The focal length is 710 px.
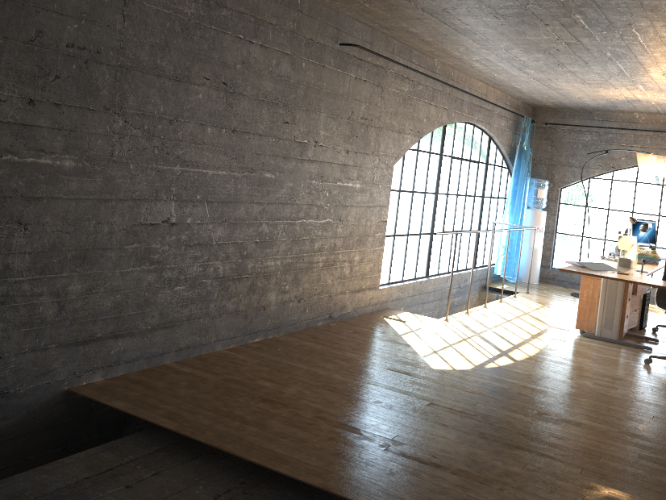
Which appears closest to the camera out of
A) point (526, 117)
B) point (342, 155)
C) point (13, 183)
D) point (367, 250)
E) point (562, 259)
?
point (13, 183)

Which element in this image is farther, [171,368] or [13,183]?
[171,368]

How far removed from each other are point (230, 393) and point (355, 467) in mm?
1034

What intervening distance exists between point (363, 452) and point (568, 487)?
3.05ft

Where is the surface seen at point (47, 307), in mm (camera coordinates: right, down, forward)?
(-1418, 282, 3618)

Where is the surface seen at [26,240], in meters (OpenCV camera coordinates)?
(-1.46, -0.05, 3.43)

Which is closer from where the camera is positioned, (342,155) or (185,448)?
(185,448)

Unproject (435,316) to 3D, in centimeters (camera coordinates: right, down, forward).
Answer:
(116, 74, 813)

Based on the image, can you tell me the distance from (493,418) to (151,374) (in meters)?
1.96

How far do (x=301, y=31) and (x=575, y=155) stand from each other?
20.2 feet

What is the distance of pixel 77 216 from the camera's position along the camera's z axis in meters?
3.66

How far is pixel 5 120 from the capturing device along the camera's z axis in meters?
3.22

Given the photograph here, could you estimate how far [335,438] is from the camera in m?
3.58

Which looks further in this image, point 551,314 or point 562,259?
point 562,259

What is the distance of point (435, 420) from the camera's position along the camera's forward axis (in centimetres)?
399

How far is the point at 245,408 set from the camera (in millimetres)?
3836

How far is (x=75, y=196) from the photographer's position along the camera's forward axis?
3.63 meters

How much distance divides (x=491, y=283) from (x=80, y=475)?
7272mm

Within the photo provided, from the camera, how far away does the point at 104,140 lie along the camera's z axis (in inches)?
146

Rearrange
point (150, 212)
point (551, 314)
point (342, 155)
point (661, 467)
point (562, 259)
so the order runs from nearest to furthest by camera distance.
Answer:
1. point (661, 467)
2. point (150, 212)
3. point (342, 155)
4. point (551, 314)
5. point (562, 259)

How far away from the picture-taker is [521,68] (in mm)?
7050

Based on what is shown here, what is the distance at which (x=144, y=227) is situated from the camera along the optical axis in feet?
13.4

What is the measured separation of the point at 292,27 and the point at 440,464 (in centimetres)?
308
